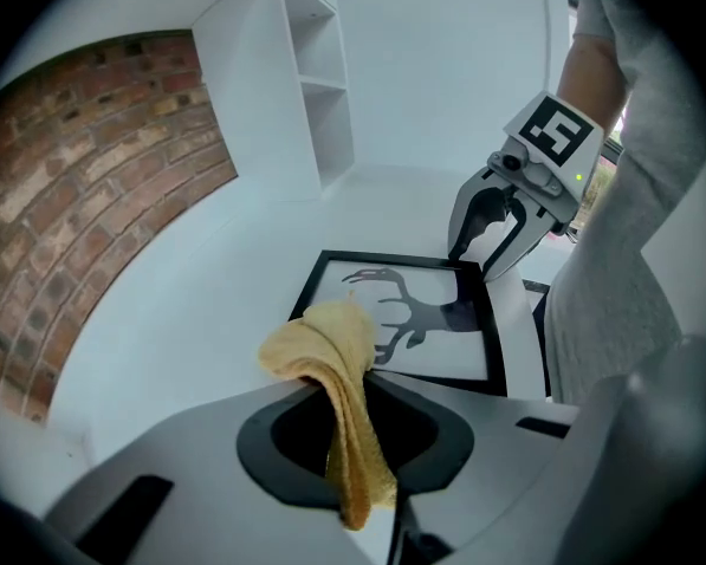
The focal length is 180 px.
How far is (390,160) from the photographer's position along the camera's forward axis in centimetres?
52.0

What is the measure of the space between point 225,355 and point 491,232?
40.7 centimetres

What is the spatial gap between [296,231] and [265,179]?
0.21 m

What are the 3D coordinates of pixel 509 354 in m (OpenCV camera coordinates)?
(0.146, 0.066, 0.130)

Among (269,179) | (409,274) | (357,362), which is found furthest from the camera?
(269,179)

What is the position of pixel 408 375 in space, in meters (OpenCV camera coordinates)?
(0.044, 0.074, 0.129)

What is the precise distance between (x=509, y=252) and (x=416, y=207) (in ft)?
0.70

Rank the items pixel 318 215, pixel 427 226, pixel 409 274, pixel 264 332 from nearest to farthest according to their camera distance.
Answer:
pixel 264 332 → pixel 409 274 → pixel 427 226 → pixel 318 215

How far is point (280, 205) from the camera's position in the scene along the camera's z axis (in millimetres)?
396

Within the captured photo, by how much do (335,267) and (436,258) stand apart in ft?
0.42

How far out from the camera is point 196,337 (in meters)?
0.17

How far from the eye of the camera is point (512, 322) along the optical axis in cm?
15.0

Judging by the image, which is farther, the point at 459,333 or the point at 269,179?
the point at 269,179

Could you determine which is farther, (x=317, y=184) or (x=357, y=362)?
(x=317, y=184)

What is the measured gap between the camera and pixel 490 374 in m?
0.12

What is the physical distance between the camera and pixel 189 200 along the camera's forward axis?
0.34 metres

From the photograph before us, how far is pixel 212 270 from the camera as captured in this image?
25.8 cm

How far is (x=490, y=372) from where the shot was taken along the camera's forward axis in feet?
0.39

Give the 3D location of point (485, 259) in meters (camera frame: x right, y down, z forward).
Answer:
(0.179, -0.032, 0.210)

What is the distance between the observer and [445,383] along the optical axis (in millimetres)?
121

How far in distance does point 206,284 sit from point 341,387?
277 mm

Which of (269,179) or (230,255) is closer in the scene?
(230,255)

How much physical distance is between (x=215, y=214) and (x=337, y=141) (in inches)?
16.97
